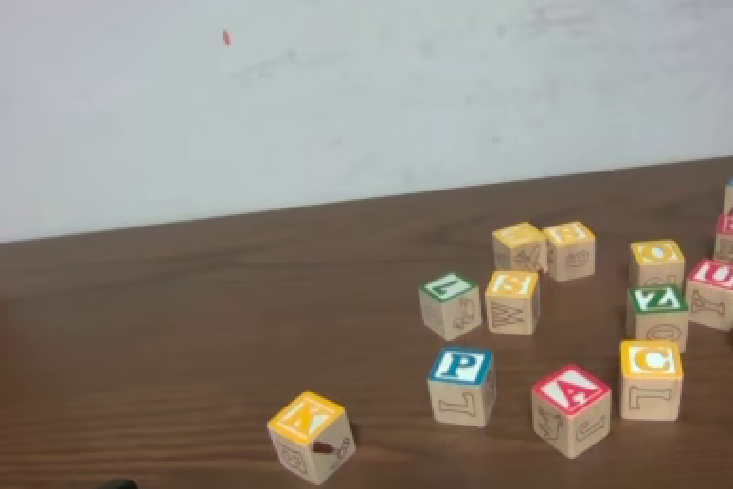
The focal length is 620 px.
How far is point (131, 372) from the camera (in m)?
0.423
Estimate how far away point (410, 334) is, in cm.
41.8
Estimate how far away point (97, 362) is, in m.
0.441
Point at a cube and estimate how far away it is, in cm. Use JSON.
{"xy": [574, 408], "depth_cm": 29.6}
